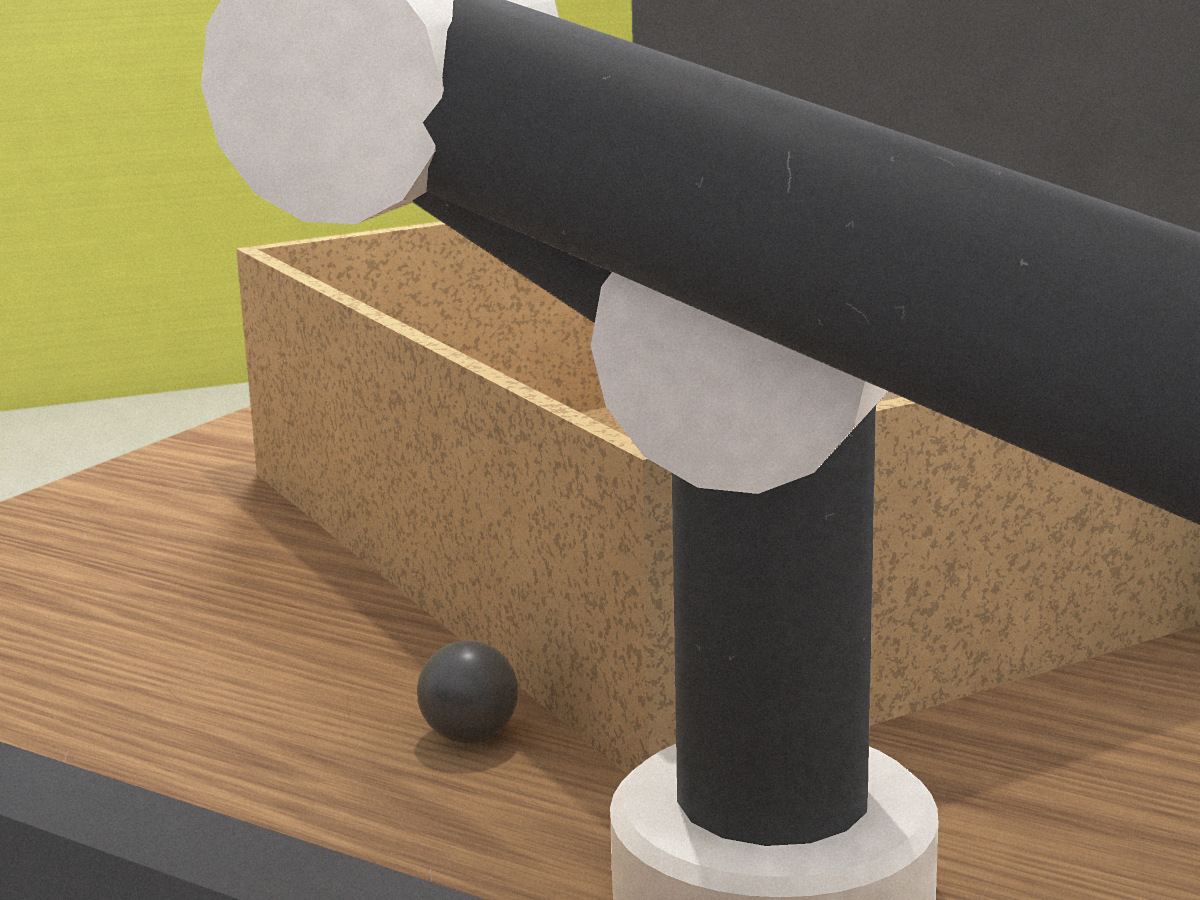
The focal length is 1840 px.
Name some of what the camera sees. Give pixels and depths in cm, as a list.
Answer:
- ball (467,691): 64.6 cm

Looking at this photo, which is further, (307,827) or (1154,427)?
(307,827)

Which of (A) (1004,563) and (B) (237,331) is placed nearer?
(A) (1004,563)

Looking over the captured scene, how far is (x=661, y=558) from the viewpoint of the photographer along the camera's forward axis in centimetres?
60.3

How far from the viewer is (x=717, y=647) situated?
51.2 centimetres

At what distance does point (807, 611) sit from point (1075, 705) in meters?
0.220

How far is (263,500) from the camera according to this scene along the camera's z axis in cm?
92.1

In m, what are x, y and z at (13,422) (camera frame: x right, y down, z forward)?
(-1.134, -0.053, 3.552)

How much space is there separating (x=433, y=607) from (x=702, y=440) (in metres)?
0.316

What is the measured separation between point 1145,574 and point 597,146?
0.368 m

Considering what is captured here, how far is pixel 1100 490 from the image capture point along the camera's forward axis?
69.7cm

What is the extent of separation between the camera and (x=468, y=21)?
486mm

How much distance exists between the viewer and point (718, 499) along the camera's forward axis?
497 mm

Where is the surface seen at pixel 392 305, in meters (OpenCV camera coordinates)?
(-0.109, -0.076, 0.963)

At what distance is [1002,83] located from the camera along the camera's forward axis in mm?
1265

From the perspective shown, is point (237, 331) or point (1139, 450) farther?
point (237, 331)

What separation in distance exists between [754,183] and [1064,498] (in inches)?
12.18

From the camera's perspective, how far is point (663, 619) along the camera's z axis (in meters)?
0.610
